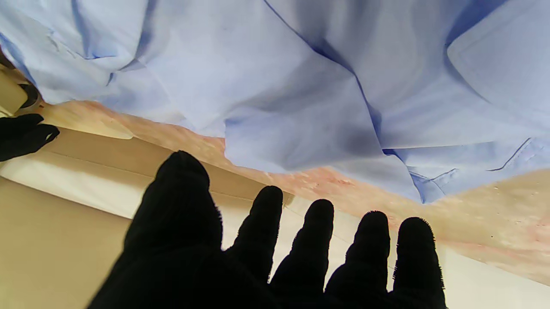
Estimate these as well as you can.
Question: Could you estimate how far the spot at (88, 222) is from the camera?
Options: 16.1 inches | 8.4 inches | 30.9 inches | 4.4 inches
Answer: 16.1 inches

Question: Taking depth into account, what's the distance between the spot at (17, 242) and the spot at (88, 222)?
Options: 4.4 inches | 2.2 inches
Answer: 4.4 inches

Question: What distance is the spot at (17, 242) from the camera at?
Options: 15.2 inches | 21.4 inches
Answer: 15.2 inches

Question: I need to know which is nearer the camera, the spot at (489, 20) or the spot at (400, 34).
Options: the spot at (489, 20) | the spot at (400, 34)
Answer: the spot at (489, 20)

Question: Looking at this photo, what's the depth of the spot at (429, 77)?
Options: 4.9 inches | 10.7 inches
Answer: 4.9 inches

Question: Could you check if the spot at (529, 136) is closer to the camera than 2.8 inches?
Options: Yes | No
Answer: No

